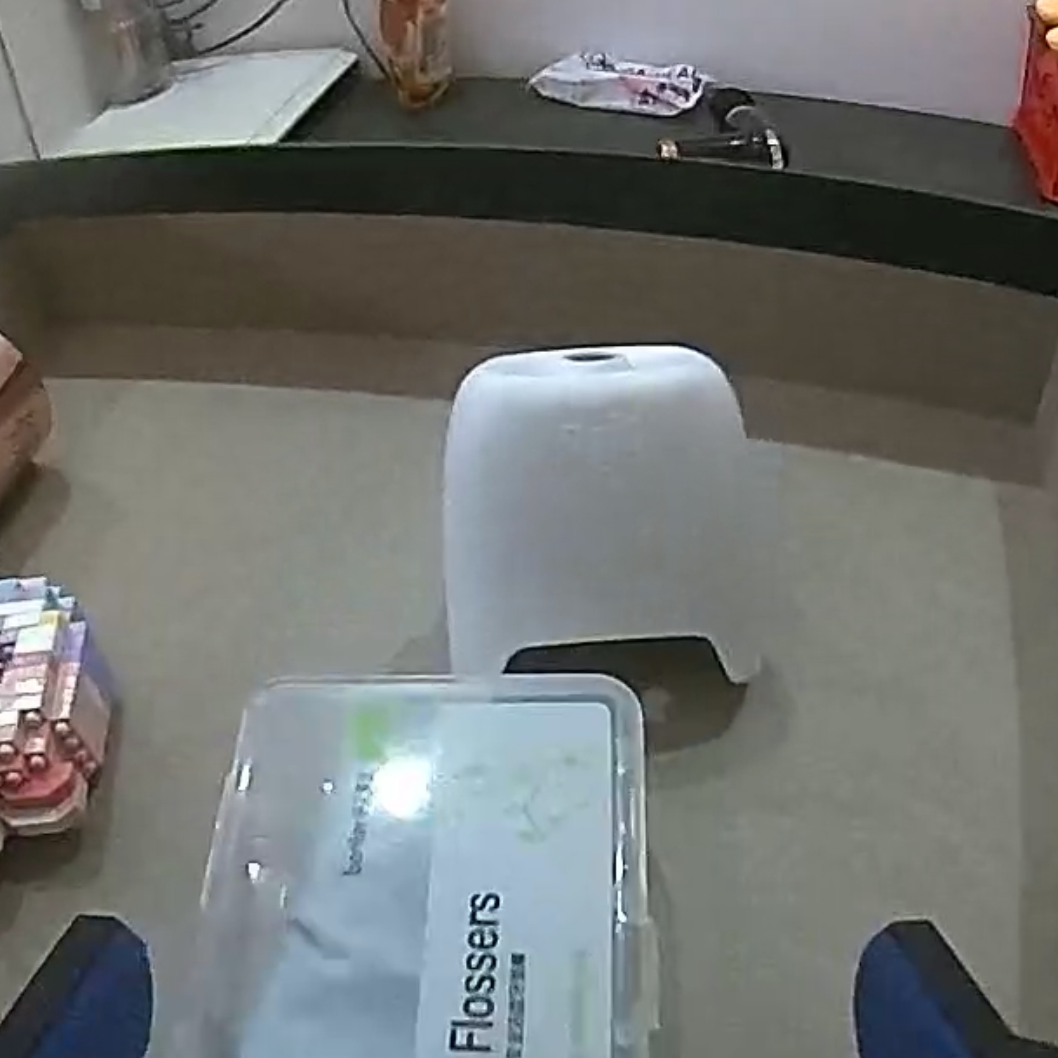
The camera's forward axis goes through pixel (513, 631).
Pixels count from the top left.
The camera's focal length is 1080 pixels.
Identify the white plastic housing and give its position relative to the camera as x, y, z in centimetres, using the axes x right, y down, z forward.
(1.8, -2.4, 17.3)

